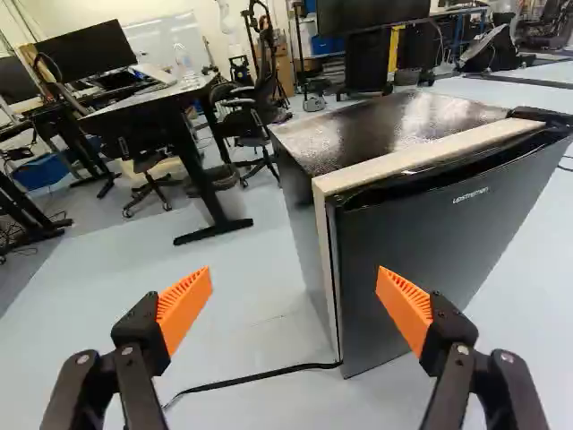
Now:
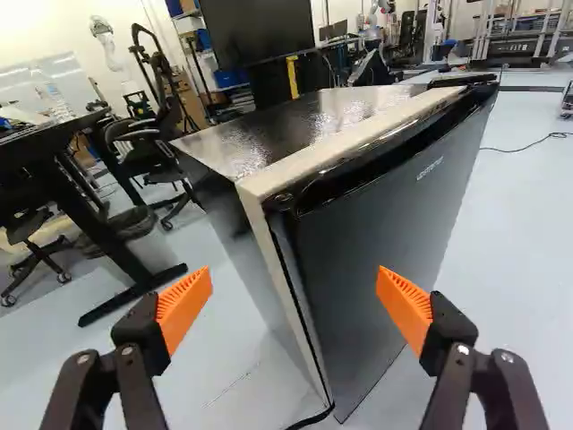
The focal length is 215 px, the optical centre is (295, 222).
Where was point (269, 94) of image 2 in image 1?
[362, 66]
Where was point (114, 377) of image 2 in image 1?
on the gripper
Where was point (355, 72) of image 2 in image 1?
[473, 48]
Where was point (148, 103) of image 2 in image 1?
[247, 67]
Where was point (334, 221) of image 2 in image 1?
[370, 219]
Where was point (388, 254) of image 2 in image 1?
[415, 255]
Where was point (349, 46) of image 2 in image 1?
[473, 16]
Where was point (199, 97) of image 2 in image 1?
[292, 62]
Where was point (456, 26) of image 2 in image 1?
out of view
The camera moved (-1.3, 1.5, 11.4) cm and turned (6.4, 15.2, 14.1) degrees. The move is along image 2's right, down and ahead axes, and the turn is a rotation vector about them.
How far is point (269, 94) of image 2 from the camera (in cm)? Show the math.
In image 1: (362, 66)
Lens distortion: small
With the camera's turn undone = (362, 66) rotated by (-6.4, -15.2, -14.1) degrees = (268, 99)
Shift in y = 99 - 94 = 5 px, too small to triangulate
Depth ≈ 360.2 cm
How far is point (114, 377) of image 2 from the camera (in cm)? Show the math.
In image 1: it moves with the camera, so can't triangulate
Depth ≈ 10.2 cm
